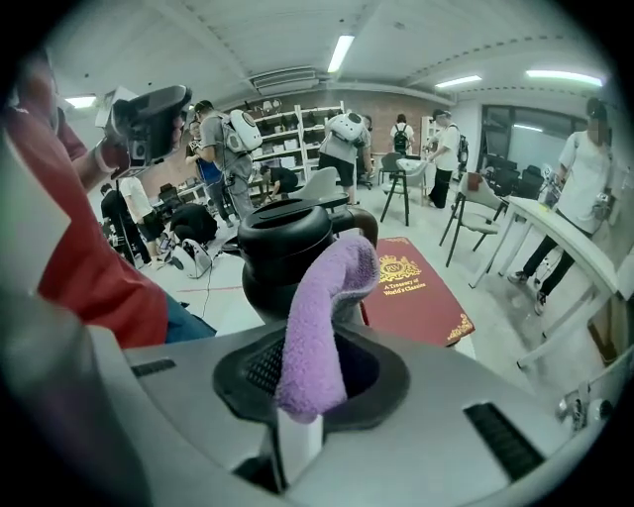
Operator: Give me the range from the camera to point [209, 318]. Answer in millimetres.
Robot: approximately 1021 millimetres
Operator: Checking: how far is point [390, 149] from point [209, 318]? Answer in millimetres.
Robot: approximately 5350 millimetres
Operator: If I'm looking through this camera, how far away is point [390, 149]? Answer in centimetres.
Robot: approximately 365.4 centimetres
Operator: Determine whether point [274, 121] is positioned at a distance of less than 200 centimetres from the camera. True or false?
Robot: false
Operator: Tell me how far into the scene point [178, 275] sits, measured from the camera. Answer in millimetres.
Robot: approximately 1479 millimetres
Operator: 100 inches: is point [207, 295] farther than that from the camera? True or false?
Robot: false
